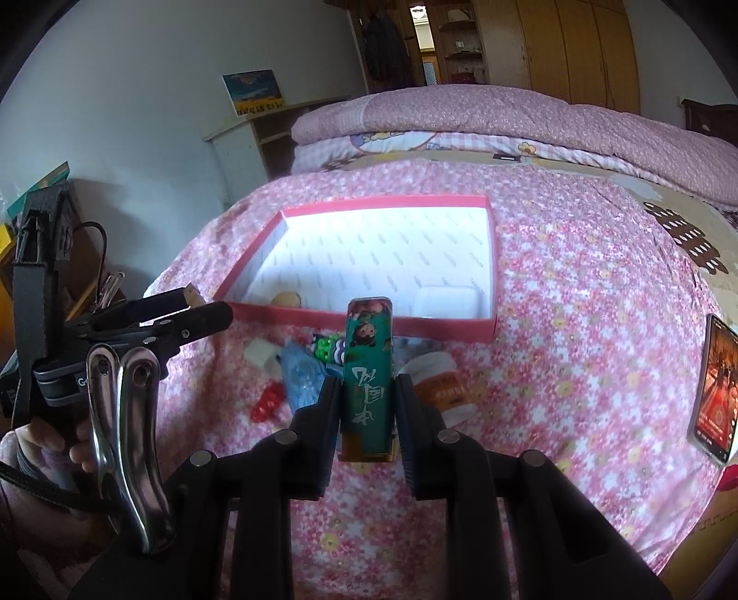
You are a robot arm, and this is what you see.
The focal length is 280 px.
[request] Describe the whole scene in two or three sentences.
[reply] A black gripper in the foreground holds a narrow green item with a cartoon figure and pale writing on it, above a bed with a pink floral cover. Behind it is a shallow pink-edged box with a white inside, and several small items lie in front of the box. A phone with a lit screen is at the right, a second gripper is at the left, and wooden cupboards stand in the background.
[request] How much distance separates the camera from the orange-labelled jar located at [442, 387]?
[reply] Roughly 6.3 in.
[request] Tell me how far into the scene the spot at pixel [574, 231] sits, measured from the camera.
[reply] Roughly 10.5 in.
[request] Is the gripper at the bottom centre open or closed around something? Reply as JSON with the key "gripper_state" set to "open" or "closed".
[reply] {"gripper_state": "closed"}
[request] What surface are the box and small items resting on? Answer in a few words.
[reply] A bed with a pink floral cover
